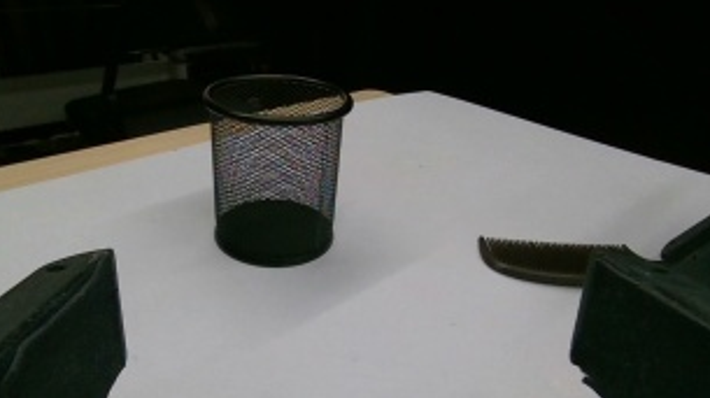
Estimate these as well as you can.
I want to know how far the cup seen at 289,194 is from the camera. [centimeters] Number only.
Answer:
30.2
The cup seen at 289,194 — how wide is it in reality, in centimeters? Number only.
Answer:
7.6
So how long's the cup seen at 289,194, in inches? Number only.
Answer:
5.1
